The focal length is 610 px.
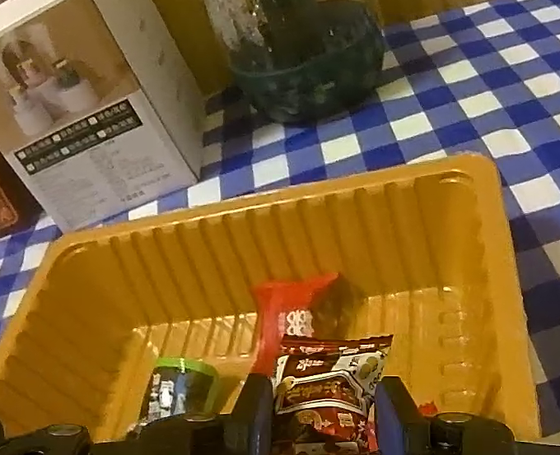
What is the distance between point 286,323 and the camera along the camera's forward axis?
0.307 meters

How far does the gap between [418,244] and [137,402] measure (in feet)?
0.595

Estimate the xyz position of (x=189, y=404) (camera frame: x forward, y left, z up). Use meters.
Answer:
(0.299, 0.047, -0.089)

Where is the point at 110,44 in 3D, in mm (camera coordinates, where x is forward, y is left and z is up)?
(407, 119, 127)

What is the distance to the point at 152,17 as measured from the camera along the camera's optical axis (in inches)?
19.61

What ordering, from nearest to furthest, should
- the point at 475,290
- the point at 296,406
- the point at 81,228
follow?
the point at 296,406, the point at 475,290, the point at 81,228

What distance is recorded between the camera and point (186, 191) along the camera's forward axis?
19.05 inches

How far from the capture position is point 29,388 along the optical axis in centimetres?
31.4

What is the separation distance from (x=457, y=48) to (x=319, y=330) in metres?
0.317

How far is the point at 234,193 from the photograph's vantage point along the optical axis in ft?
1.503

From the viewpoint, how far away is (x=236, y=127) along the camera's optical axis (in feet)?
1.730

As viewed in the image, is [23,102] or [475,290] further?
[23,102]

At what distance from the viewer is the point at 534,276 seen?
305 mm

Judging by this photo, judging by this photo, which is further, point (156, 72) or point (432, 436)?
point (156, 72)

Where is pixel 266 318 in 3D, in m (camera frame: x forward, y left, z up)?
(0.315, 0.007, -0.047)

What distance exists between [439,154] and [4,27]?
0.321 meters

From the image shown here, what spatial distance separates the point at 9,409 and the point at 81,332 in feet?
0.246

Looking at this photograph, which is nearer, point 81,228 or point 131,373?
point 131,373

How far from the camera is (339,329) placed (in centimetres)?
32.2

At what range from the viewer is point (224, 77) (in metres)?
0.575

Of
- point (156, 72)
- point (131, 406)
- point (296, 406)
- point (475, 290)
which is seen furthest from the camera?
point (156, 72)

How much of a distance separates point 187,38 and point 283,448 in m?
0.483

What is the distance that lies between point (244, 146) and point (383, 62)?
13.2 cm
